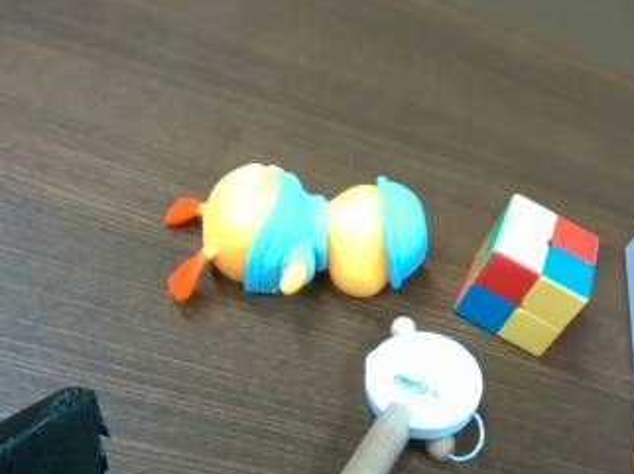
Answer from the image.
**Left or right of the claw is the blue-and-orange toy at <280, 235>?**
left

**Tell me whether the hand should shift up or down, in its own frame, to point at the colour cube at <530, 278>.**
down

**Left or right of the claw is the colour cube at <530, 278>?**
right

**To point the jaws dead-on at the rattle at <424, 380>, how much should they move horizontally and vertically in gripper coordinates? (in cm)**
right by 0.6, down by 11.8

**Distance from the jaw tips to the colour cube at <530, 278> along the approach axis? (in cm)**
17.7

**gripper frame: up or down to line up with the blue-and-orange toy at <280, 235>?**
down

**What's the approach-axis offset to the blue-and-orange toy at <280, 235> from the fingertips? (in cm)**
16.4

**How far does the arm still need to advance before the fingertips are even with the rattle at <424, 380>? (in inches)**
5.4

